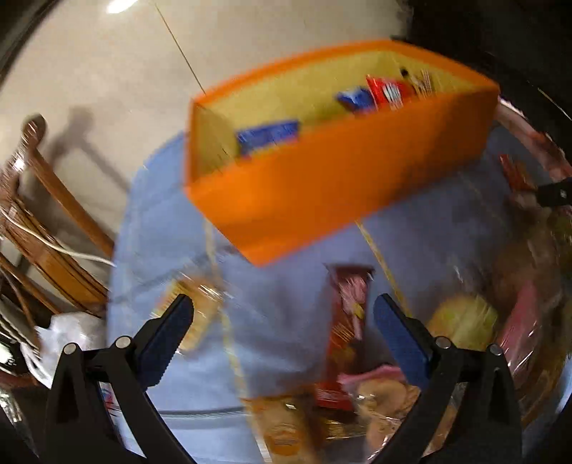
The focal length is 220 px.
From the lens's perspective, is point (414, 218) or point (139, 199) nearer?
point (414, 218)

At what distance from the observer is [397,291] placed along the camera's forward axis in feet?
0.52

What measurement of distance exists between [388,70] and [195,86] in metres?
0.36

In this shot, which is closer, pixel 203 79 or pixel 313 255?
pixel 313 255

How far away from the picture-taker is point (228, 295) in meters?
0.20

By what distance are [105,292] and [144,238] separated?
1.141 feet

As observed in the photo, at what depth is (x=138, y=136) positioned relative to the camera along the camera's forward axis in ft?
1.19

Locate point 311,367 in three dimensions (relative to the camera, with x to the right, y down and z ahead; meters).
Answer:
(0.022, 0.103, 0.147)

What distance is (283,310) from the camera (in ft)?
0.58

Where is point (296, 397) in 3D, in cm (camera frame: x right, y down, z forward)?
(1.0, 12.7, 13.7)

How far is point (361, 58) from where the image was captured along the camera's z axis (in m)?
0.25

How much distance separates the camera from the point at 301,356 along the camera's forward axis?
15.4cm

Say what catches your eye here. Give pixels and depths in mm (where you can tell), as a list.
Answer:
- blue tablecloth (286, 286): 189 mm
- dark red bar (349, 311): 163 mm
- orange box (340, 186)
- round biscuit pack (195, 314)
- wooden chair (39, 228)

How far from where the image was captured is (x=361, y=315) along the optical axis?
6.23 inches

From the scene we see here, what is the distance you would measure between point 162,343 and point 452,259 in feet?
0.70

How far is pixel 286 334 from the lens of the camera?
0.17 m

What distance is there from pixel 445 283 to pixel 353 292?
83 mm

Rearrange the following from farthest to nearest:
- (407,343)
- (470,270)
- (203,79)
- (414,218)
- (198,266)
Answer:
(203,79)
(198,266)
(414,218)
(470,270)
(407,343)
